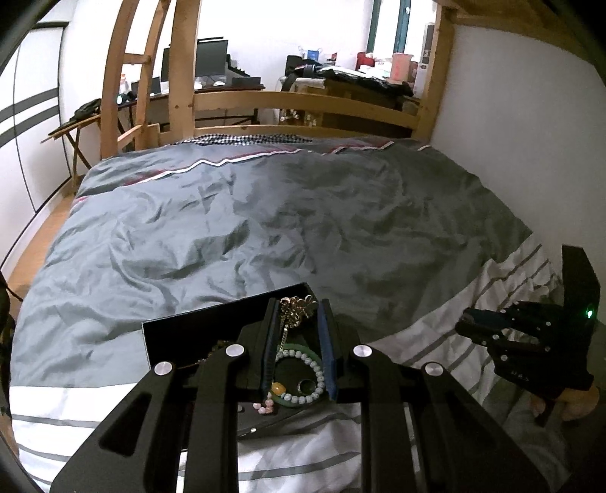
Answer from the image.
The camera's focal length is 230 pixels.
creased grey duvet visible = Yes
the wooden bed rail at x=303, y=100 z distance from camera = 30 inches
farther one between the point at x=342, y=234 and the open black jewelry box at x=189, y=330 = The point at x=342, y=234
